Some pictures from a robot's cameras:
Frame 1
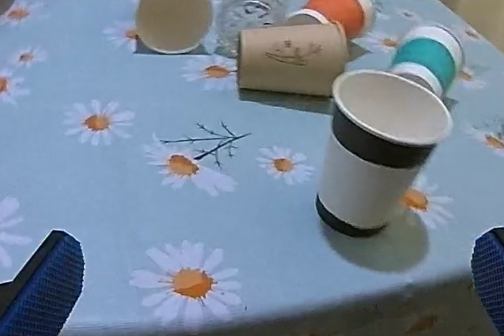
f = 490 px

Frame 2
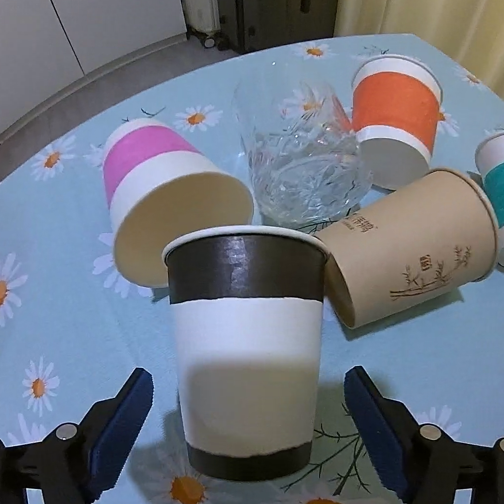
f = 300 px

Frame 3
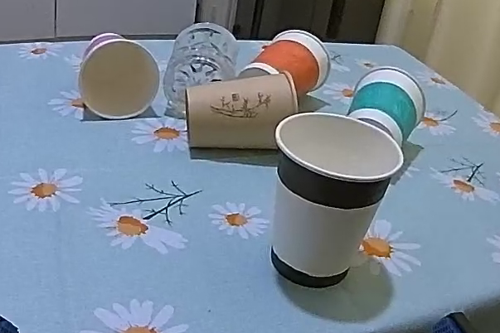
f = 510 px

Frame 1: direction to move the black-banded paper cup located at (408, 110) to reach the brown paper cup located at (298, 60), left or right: left
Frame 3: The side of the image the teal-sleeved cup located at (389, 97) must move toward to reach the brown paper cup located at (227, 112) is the left.
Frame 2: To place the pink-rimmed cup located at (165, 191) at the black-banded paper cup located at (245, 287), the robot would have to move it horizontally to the right in the image.
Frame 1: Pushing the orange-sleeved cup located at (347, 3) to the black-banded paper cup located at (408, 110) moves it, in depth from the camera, closer
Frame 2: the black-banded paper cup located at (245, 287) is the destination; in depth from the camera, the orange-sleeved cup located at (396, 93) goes closer
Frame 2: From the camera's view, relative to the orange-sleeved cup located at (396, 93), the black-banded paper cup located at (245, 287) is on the left.
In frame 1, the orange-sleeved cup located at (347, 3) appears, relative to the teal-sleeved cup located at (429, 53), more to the left.
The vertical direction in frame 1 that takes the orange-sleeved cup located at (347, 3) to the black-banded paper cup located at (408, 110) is down.
